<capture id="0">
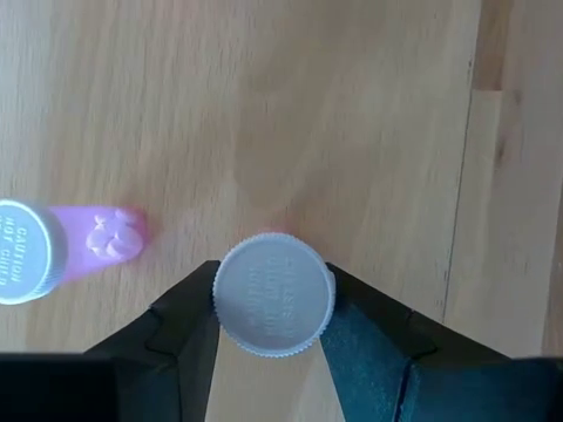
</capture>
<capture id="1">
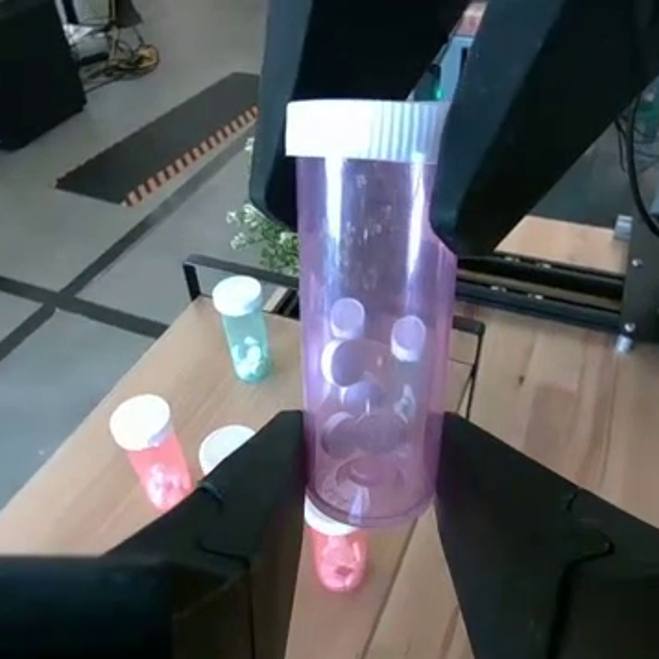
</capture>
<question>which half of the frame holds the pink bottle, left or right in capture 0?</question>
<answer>left</answer>
